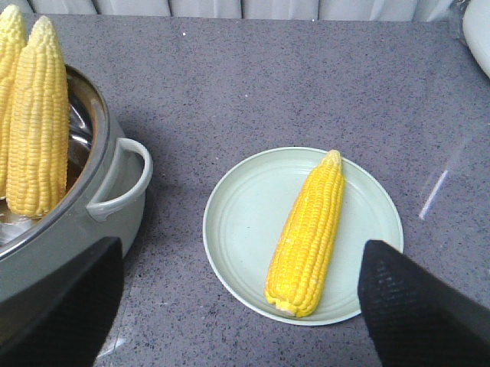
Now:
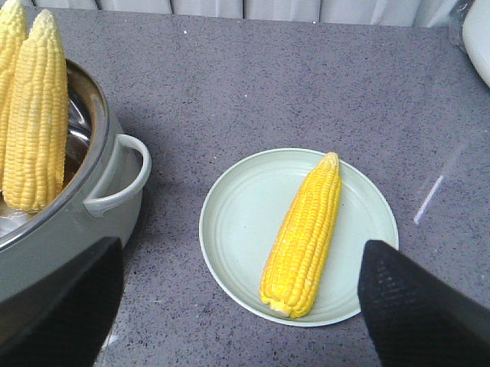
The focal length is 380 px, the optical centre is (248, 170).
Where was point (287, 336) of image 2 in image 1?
[293, 335]
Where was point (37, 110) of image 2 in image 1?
[38, 116]
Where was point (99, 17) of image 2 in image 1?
[99, 21]
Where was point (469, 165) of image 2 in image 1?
[473, 159]
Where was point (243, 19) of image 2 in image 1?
[241, 19]
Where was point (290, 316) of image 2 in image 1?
[296, 315]
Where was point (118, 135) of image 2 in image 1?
[119, 139]
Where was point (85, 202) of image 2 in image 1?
[87, 206]
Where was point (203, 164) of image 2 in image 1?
[205, 165]
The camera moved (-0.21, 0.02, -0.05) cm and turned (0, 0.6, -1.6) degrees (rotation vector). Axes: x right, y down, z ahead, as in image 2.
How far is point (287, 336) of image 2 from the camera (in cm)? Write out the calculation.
In image 1: (293, 335)
Lens distortion: small
Corrected for the turn = (293, 335) rotated by (0, -0.6, 1.6) degrees = (284, 336)
Shift in x = 284 − 287 = -3 px, too small to triangulate
Depth ≈ 34.4 cm
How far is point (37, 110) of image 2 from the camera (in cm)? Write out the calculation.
In image 1: (38, 116)
Lens distortion: small
Corrected for the turn = (38, 116) rotated by (0, -0.6, 1.6) degrees = (34, 110)
Shift in x = 34 − 37 = -3 px, too small to triangulate
Depth ≈ 32.5 cm
